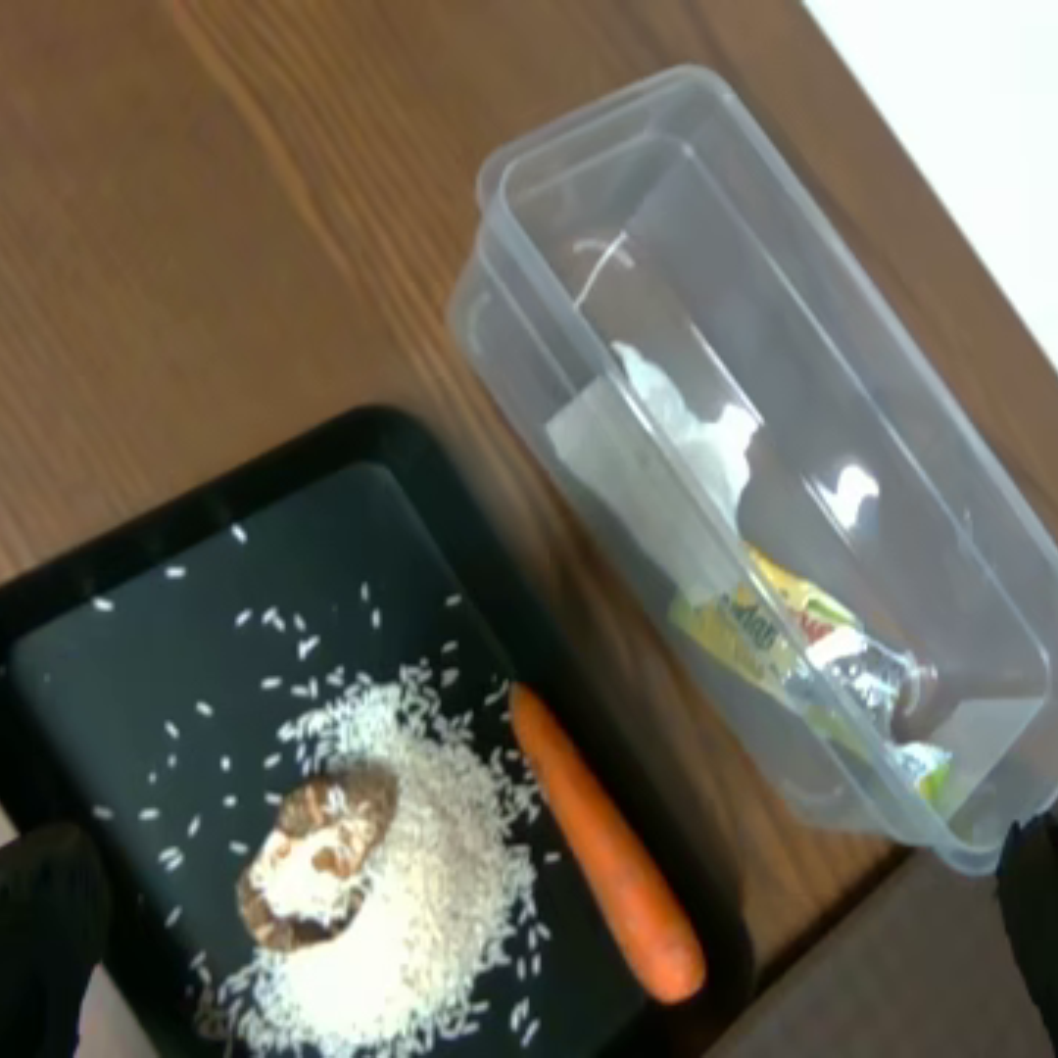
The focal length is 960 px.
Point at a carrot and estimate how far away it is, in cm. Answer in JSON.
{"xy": [645, 915], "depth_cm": 36.7}
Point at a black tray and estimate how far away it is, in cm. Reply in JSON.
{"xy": [63, 674], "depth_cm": 34.0}
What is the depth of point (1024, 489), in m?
0.545
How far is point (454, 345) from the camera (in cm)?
43.0
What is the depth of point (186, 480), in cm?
37.1
